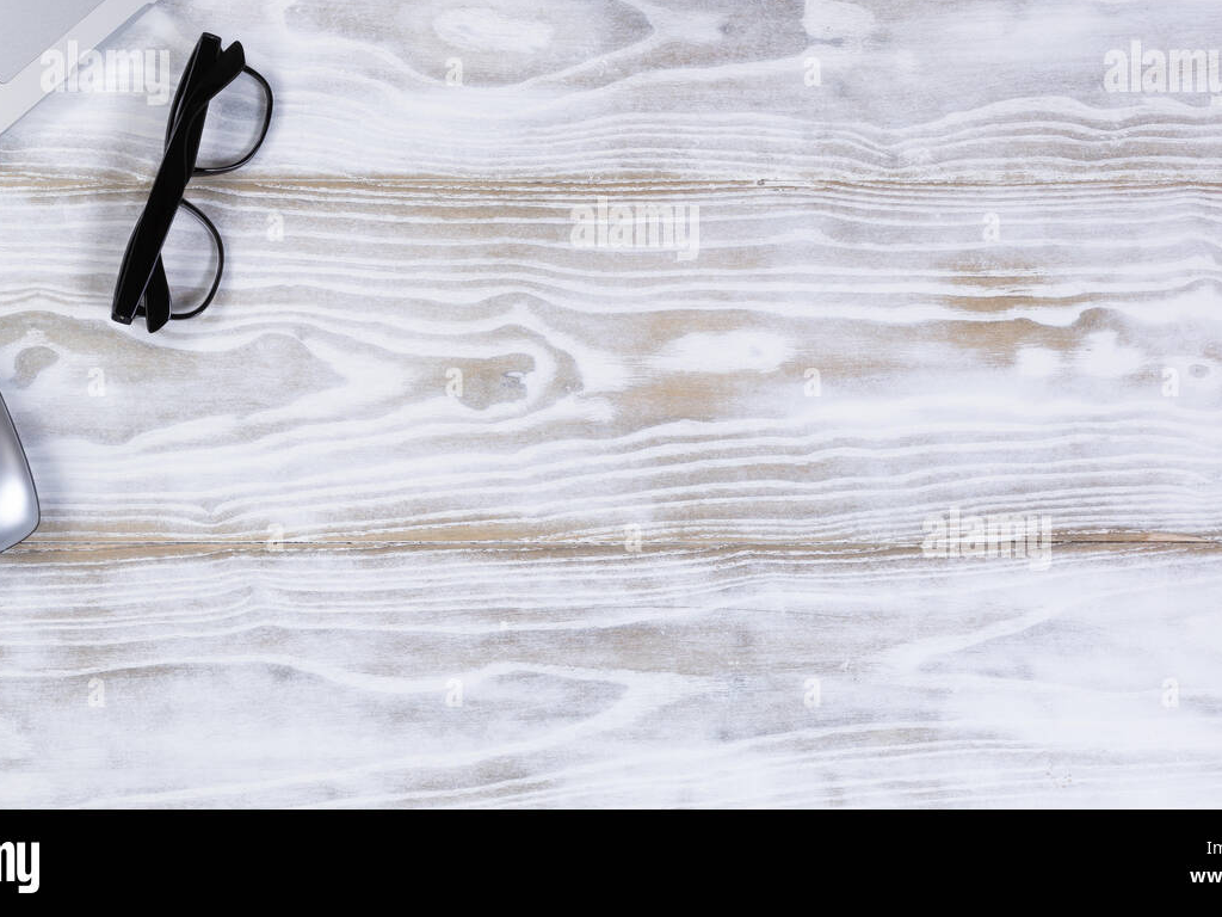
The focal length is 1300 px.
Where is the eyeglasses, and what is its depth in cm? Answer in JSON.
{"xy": [174, 179], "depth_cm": 62.3}
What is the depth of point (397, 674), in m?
0.667
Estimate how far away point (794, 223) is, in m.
0.674
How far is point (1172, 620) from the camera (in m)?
0.683
